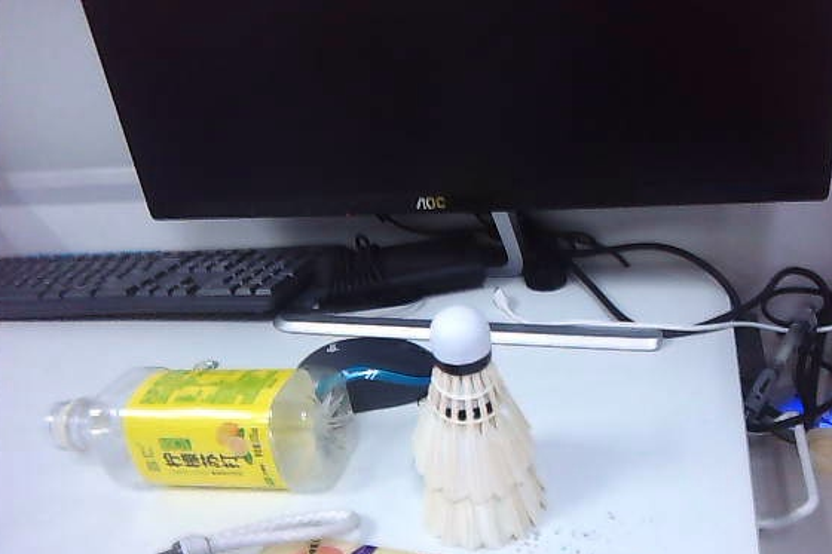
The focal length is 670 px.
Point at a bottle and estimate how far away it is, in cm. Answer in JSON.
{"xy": [208, 427], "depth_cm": 34.8}
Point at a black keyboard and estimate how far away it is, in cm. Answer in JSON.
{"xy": [186, 282], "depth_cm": 61.1}
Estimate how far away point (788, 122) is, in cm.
41.7
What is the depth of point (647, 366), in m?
0.444
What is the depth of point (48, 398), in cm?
49.7
